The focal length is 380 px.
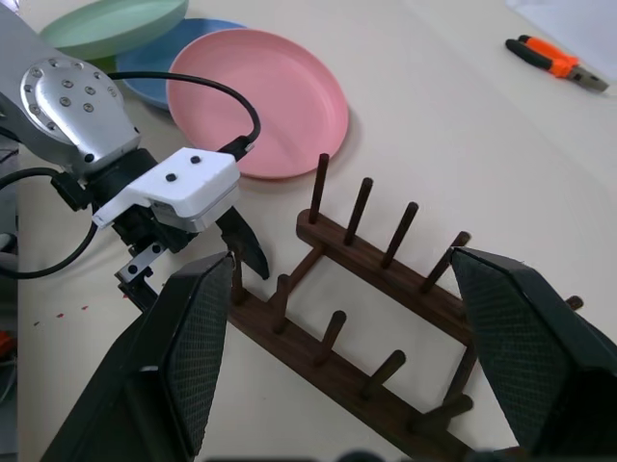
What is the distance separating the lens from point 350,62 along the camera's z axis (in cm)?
48.7

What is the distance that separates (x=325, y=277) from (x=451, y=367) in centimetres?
11.9

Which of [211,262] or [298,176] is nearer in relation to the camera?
[211,262]

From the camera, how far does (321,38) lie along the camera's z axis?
1.657ft

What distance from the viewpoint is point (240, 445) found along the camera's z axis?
0.811 feet

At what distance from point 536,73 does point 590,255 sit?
292 mm

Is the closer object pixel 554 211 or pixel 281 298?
pixel 281 298

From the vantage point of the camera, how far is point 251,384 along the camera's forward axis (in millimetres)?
267

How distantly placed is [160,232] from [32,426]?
153 mm

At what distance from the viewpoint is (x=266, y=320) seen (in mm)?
284

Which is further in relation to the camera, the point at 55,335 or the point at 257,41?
the point at 257,41

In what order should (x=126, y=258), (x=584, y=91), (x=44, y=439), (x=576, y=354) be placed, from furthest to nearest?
1. (x=584, y=91)
2. (x=126, y=258)
3. (x=44, y=439)
4. (x=576, y=354)

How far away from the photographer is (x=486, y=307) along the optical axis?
0.285 ft

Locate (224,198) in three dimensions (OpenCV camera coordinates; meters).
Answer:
(-0.044, -0.018, 0.215)

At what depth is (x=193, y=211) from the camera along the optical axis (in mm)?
199

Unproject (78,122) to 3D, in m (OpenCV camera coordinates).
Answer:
(-0.133, -0.064, 0.224)

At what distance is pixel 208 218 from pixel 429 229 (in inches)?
8.88

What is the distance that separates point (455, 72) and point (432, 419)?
0.434 metres

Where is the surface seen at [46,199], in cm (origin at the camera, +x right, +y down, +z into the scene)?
(-22.6, -2.8, 33.2)

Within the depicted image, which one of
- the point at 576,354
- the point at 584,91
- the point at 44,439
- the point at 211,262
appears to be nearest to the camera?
the point at 576,354

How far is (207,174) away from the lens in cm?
20.4

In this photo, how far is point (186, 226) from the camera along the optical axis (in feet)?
0.682

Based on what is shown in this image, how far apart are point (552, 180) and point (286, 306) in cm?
32.9
